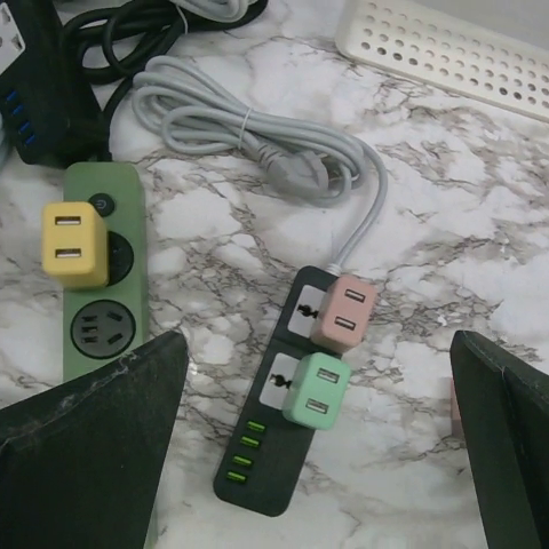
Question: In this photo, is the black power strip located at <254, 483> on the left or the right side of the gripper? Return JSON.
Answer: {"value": "left"}

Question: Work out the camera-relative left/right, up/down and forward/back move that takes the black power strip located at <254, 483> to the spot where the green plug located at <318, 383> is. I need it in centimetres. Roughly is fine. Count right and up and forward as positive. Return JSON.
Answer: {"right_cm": 4, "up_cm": 7, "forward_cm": -2}

